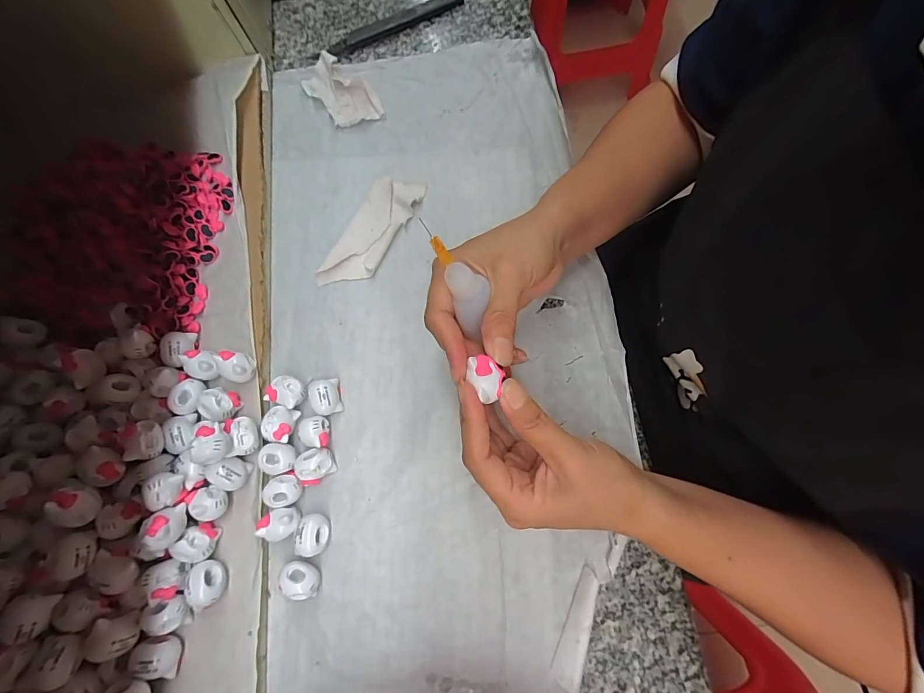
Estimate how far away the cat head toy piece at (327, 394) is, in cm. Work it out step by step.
Edges: (326, 378), (326, 416)
True size ≈ 2.7 cm
Apparent size = 416 - 378 = 38 px
Focal length ≈ 400 px
Depth = focal length * true size / apparent size = 400 * 2.7 / 38 = 28.4 cm
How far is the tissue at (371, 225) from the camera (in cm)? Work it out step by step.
Edges: (390, 178), (320, 286)
True size ≈ 10.6 cm
Apparent size = sqrt((390 - 320)^2 + (286 - 178)^2) = 129 px
Depth = focal length * true size / apparent size = 400 * 10.6 / 129 = 32.9 cm
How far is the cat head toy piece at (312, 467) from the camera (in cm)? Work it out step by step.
Edges: (294, 467), (337, 467)
True size ≈ 3.0 cm
Apparent size = 337 - 294 = 43 px
Depth = focal length * true size / apparent size = 400 * 3.0 / 43 = 27.9 cm
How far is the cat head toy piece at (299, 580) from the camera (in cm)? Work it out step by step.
Edges: (278, 580), (320, 580)
True size ≈ 2.7 cm
Apparent size = 320 - 278 = 42 px
Depth = focal length * true size / apparent size = 400 * 2.7 / 42 = 25.7 cm
